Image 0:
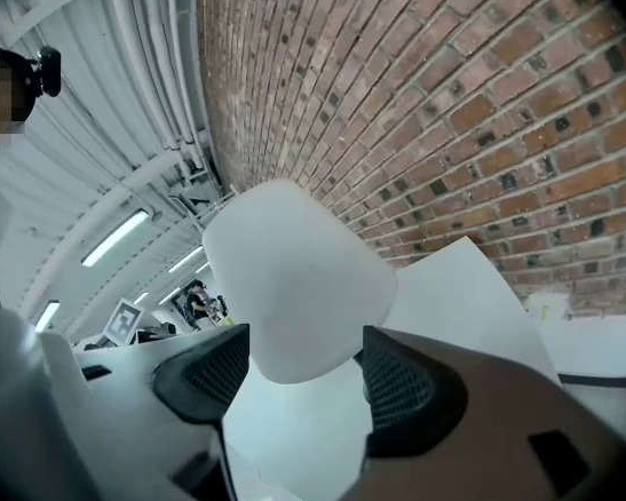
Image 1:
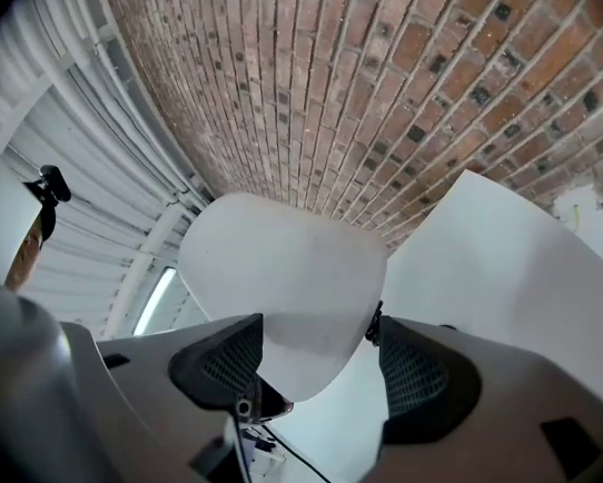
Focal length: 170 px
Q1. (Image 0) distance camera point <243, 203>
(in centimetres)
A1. 14.9

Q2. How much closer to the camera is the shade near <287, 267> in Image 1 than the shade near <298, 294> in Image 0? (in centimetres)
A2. 3.8

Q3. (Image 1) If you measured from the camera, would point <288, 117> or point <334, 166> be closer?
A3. point <288, 117>

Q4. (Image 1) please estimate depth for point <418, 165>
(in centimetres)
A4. 40.4

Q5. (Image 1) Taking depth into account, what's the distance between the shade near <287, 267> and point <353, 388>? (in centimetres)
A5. 43.7

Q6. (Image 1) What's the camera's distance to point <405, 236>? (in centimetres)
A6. 74.9

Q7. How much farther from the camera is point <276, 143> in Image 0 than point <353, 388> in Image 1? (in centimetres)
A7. 51.4

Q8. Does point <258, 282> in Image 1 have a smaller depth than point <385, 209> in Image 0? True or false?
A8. true

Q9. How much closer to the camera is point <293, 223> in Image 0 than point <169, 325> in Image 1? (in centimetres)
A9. 328.1

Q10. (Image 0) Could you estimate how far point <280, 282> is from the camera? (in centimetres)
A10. 14.4

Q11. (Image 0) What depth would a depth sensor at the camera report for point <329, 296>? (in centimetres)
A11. 14.5

